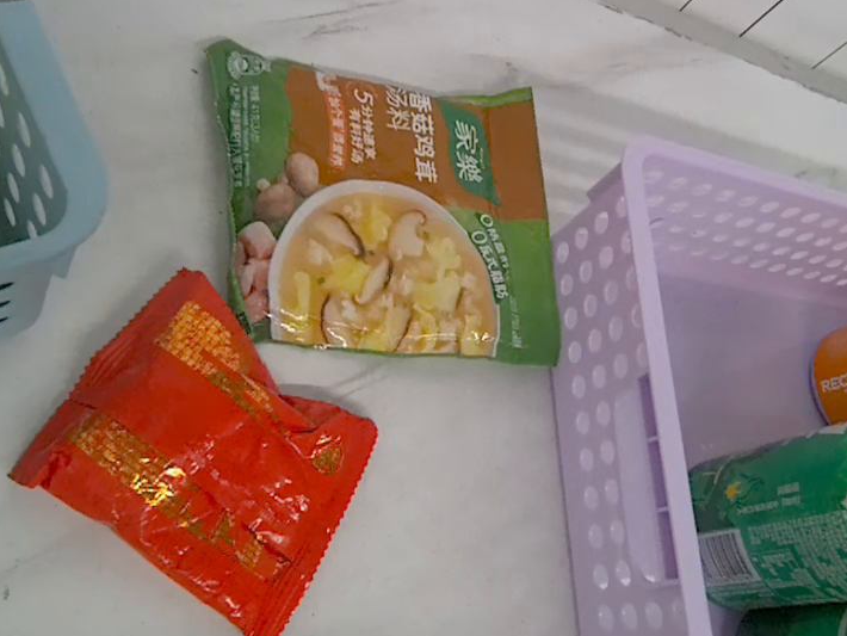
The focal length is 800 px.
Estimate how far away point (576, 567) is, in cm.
33.6
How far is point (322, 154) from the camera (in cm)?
32.7
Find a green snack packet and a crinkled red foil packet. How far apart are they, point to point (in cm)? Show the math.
Green snack packet: pixel (388, 227), depth: about 33.5 cm
Crinkled red foil packet: pixel (214, 465), depth: about 26.2 cm
Gap across the image: about 9.7 cm
Depth gap = 33.5 - 26.2 = 7.3 cm
Total distance = sqrt(gap across the image^2 + depth gap^2) = sqrt(9.7^2 + 7.3^2) = 12.1 cm
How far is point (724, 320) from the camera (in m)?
0.44
